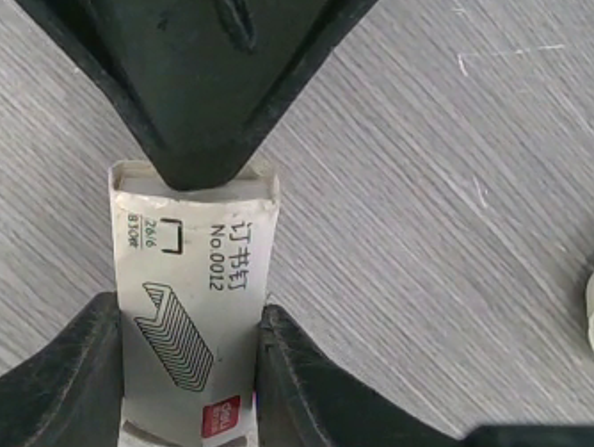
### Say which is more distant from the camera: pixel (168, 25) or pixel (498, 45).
pixel (498, 45)

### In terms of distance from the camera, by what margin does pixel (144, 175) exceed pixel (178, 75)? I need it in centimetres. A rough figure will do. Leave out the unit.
2

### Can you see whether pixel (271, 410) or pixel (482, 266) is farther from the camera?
pixel (482, 266)

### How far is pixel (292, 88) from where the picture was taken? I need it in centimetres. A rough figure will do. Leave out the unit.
11

